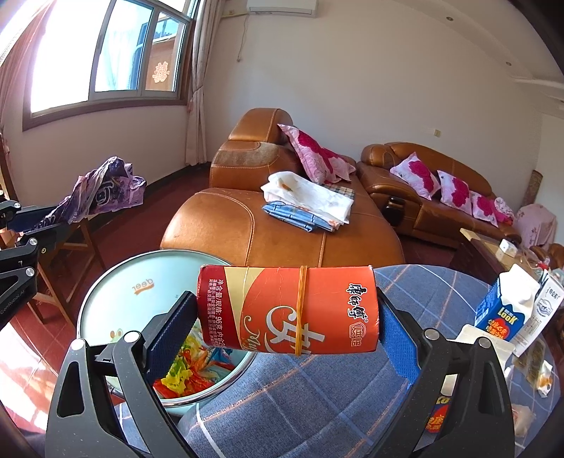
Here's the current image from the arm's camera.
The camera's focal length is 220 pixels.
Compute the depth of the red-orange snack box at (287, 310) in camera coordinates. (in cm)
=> 9.4
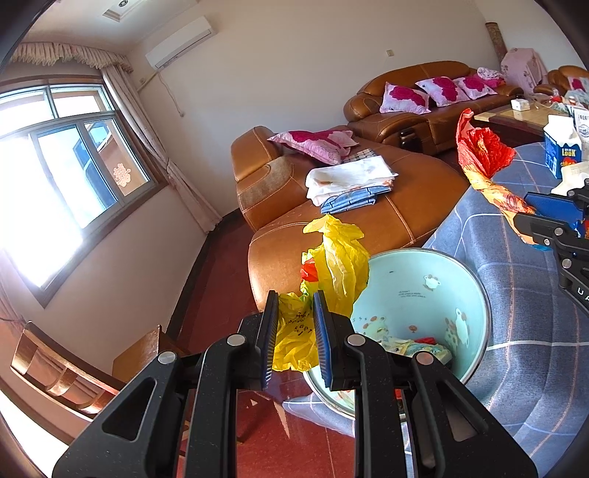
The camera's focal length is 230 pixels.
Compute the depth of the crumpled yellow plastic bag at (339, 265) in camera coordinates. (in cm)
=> 12.7
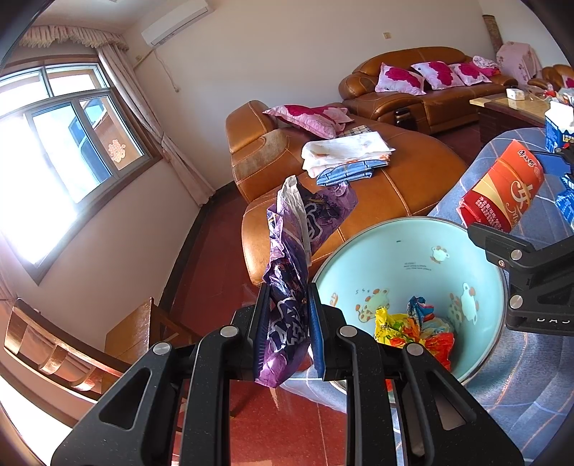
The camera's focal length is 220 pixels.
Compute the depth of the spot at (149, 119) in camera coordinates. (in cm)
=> 171.3
